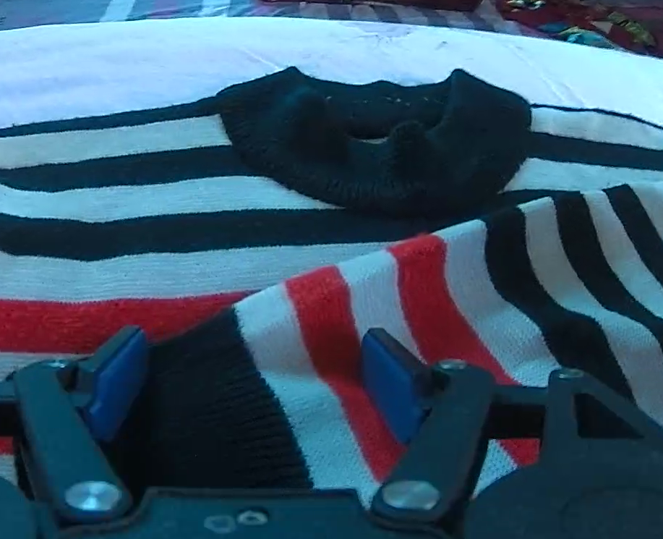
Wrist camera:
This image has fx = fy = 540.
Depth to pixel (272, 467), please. Around 0.139 metres.
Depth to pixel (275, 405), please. Around 0.150 metres.
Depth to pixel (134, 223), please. Around 0.196 metres.
